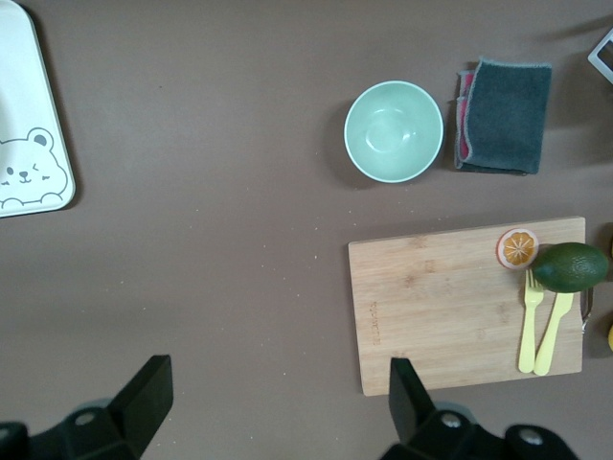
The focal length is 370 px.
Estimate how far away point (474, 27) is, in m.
0.470
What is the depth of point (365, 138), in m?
0.483
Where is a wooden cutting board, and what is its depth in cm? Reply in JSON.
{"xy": [437, 304], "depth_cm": 52.5}
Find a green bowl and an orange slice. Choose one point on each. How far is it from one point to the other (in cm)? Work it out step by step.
Green bowl: at (395, 122), depth ≈ 47.6 cm
Orange slice: at (518, 244), depth ≈ 50.4 cm
Offset in the image plane ≈ 23.7 cm
Depth offset = 50.4 − 47.6 = 2.8 cm
Total distance = √(offset in the image plane² + depth offset²) = √(23.7² + 2.8²) = 23.9 cm
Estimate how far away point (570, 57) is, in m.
0.475
